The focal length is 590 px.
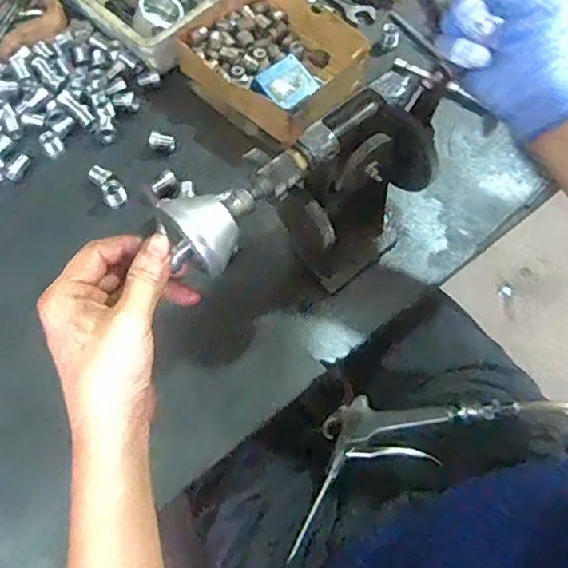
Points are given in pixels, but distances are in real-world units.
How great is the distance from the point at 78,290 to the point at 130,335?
0.04 metres

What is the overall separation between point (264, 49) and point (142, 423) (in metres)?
0.43

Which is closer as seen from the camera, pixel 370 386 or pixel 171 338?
pixel 171 338

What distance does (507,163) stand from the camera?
0.58m

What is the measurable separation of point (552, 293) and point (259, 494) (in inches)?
32.53

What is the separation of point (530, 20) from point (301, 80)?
0.25 meters

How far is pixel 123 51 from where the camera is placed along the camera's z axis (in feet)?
1.99

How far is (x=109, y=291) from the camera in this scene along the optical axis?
353 mm

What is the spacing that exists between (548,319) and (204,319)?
0.89 metres

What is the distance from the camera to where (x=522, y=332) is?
1182 mm

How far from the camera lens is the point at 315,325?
49.9 centimetres

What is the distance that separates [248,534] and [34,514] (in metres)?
0.20

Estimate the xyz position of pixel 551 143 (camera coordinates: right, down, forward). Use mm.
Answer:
(187, -101, 422)

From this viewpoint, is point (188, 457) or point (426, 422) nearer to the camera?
point (188, 457)

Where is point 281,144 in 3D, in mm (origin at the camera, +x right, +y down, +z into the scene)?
(-4, -140, 571)

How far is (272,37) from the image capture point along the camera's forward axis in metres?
0.60

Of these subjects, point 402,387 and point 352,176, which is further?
point 402,387

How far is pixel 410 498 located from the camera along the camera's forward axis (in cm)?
55.7

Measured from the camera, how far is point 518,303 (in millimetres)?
1192

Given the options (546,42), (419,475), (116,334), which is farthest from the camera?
(419,475)

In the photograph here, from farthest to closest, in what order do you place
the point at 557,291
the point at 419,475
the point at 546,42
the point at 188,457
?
the point at 557,291 → the point at 419,475 → the point at 188,457 → the point at 546,42

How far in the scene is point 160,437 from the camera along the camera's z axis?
18.42 inches

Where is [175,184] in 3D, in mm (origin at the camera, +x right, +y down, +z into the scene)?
(-103, -93, 534)
